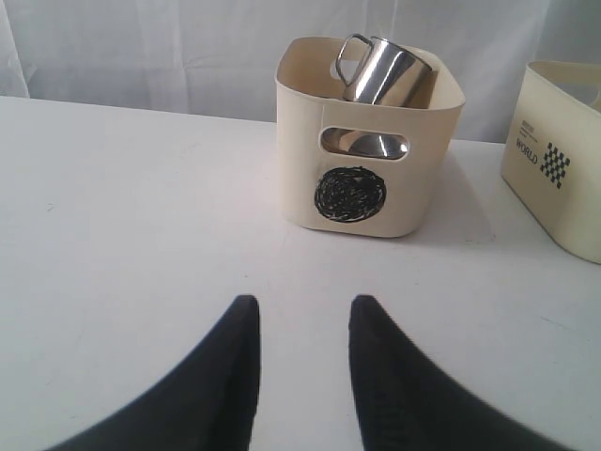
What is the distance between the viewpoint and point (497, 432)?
63 mm

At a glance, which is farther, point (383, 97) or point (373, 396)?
point (383, 97)

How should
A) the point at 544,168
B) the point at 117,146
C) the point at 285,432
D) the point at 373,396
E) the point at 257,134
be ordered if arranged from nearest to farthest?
the point at 373,396, the point at 285,432, the point at 544,168, the point at 117,146, the point at 257,134

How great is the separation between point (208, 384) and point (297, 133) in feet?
1.146

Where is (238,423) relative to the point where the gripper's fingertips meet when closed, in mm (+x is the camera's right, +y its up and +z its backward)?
(-13, -9, 32)

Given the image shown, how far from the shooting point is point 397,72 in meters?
0.525

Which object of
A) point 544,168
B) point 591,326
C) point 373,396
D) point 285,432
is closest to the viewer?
point 373,396

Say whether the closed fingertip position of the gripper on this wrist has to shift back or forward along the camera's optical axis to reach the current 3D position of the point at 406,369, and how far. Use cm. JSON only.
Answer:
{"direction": "back", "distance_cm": 3.8}

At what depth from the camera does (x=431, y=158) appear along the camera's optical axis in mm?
419

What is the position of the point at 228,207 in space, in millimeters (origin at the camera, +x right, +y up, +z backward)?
(-77, -3, -501)

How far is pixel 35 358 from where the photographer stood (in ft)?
1.044

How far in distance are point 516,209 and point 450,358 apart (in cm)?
27.2

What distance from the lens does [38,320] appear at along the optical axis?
34.6cm

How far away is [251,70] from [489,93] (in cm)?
37.8

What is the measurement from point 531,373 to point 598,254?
0.187 metres

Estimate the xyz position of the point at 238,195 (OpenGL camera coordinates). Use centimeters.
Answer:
(-6.8, 1.0, -52.4)

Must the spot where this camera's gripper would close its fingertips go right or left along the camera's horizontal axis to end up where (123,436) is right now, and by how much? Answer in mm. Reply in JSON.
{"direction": "left", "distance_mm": 25}

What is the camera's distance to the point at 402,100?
0.545 meters

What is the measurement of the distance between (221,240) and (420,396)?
1.273 ft

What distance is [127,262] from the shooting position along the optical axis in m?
0.409

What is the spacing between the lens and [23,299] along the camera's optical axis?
1.192ft

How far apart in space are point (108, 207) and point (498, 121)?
0.600 m

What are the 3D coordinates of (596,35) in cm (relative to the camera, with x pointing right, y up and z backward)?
(43.3, 24.6, -67.8)

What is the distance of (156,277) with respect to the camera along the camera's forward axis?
1.299 feet

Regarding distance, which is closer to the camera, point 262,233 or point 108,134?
point 262,233

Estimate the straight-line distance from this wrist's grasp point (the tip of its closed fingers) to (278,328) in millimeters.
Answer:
248

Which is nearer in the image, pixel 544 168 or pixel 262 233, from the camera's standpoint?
pixel 262 233
